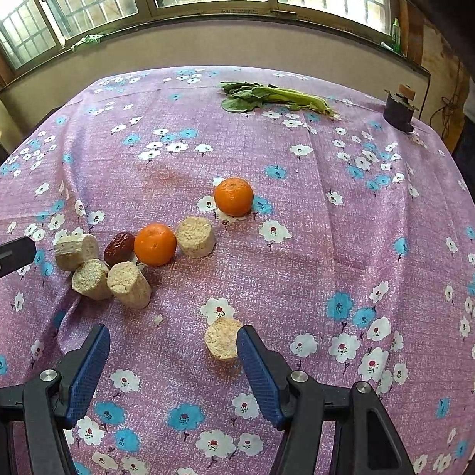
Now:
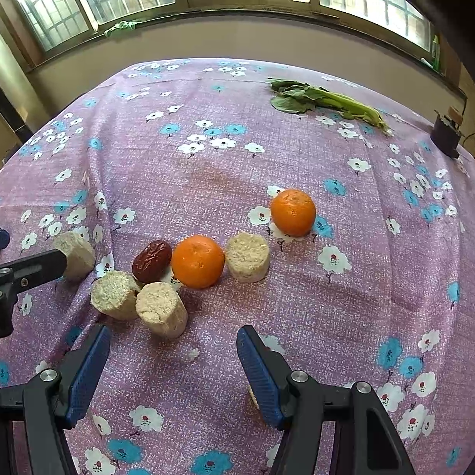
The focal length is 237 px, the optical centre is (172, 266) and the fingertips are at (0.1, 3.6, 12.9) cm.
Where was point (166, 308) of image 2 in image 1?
[130, 280]
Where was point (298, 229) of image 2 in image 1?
[237, 210]
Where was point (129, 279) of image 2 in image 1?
[101, 264]
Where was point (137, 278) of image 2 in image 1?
[108, 264]
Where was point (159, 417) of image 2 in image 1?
[136, 378]
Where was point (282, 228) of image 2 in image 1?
[224, 211]
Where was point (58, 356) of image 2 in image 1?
[48, 337]
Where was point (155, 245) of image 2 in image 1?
[120, 235]
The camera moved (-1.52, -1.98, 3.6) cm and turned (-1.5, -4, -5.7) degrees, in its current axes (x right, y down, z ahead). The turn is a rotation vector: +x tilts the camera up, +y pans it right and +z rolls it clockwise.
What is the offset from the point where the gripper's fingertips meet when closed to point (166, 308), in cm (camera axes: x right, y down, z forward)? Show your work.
Match in image 1: (130, 280)
Lens distortion: small
With the camera's turn undone = (130, 280) rotated by (1.5, 4, 5.7) degrees = (146, 270)
Shift in y = 270 - 308 = -38 px
Pixels from centre = 270 - 266 = 4 px
Depth = (focal length * move down - pixels from centre * move ahead) / shift = (237 * (-1.98) - 4 * 3.6) / (-38) = (-469.26 - 14.4) / (-38) = -483.66 / (-38) = 12.7 cm
Right of the camera = (x - centre x) * depth / focal length = (166 - 172) * 12.7 / 237 = -0.3 cm
Down from the camera = (y - centre y) * depth / focal length = (308 - 266) * 12.7 / 237 = 2.3 cm
From the fingertips = (right, down, depth) - fingertips = (-0.3, 2.3, 12.7) - (0.1, 3.6, 12.9) = (-0.4, -1.3, -0.2) cm
Between the fingers? maybe
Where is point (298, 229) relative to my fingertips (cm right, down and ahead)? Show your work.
Match in image 1: (237, 210)
Lens distortion: too large to triangulate
Depth by eye ~ 14.6 cm
Right of the camera ~ 8.7 cm
Down from the camera ~ -2.5 cm
From the fingertips = (right, down, depth) - fingertips = (8.7, -2.5, 14.6) - (0.1, 3.6, 12.9) = (8.6, -6.1, 1.7) cm
Between the fingers? no
